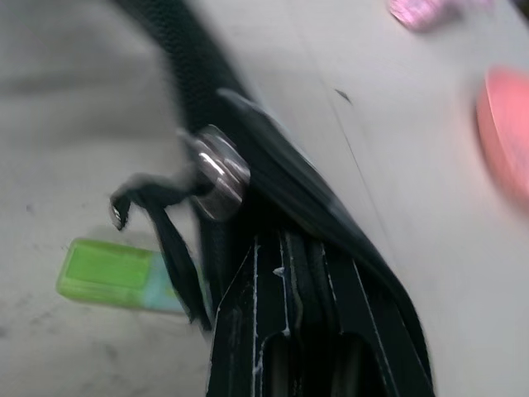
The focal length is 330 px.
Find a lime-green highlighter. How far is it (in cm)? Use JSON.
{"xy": [102, 272], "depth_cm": 14.0}
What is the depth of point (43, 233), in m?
0.15
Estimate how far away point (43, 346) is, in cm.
13.1
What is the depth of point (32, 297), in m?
0.14
